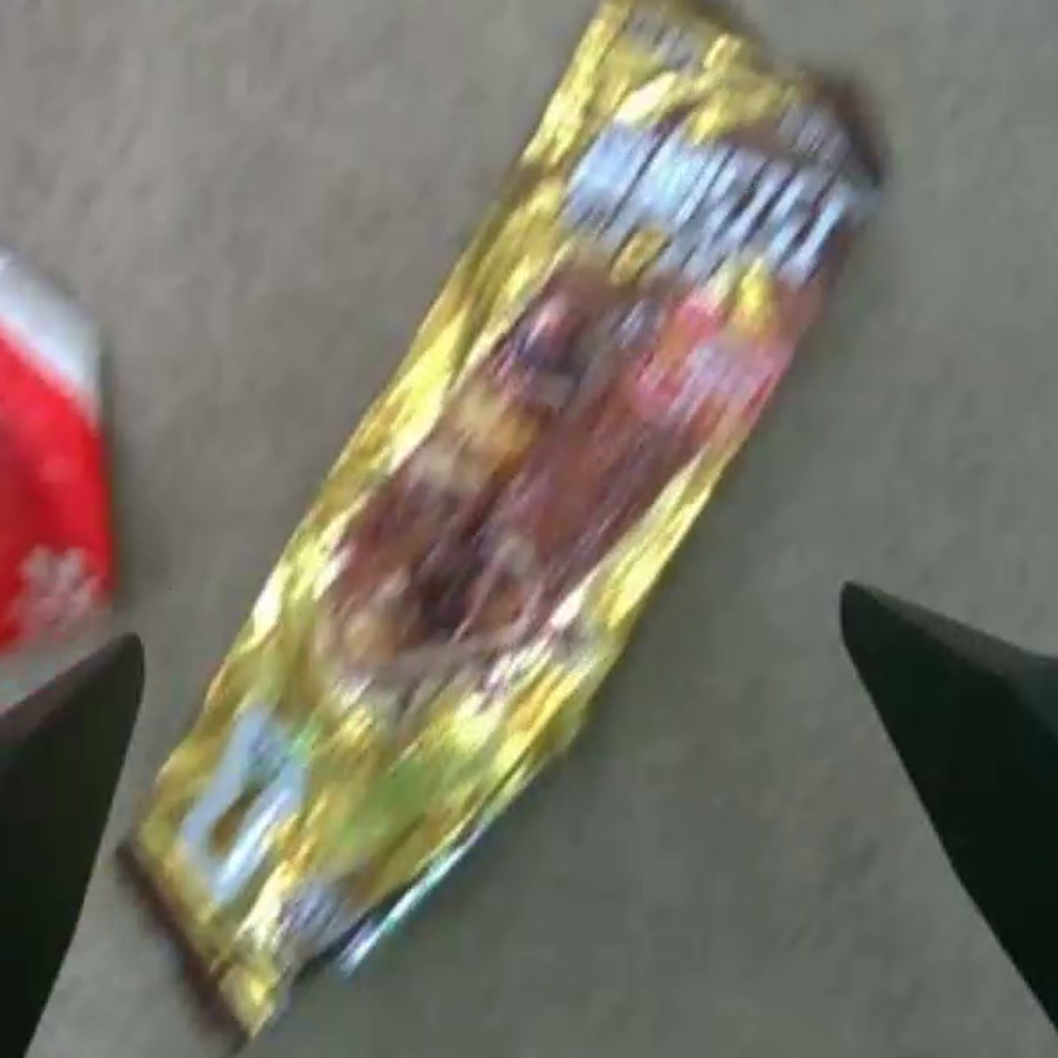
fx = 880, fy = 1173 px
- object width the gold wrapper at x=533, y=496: 71 mm
